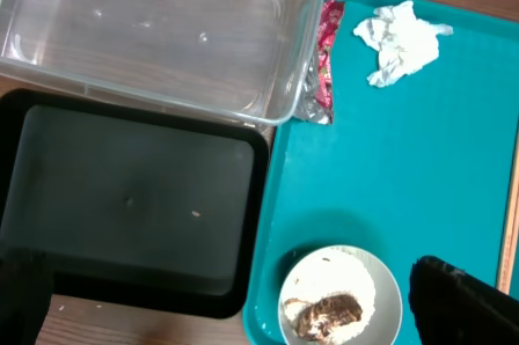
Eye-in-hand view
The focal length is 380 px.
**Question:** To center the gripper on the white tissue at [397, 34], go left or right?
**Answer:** Right.

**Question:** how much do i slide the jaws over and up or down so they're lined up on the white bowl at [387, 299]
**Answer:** 157 mm right, 242 mm down.

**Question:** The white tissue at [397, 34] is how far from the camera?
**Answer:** 402 mm.

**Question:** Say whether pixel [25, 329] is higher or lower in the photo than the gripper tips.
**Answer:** Lower.

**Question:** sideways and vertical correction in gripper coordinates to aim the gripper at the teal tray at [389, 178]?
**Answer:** 175 mm right, 153 mm down.

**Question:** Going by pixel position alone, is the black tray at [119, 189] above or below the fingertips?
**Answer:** Above.

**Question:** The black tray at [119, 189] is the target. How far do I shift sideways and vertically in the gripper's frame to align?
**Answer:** 119 mm left, 151 mm down.

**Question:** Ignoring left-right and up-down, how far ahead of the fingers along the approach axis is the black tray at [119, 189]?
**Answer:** 261 mm.

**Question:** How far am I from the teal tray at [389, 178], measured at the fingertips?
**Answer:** 368 mm.

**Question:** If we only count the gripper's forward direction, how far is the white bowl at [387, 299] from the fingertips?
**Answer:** 198 mm.

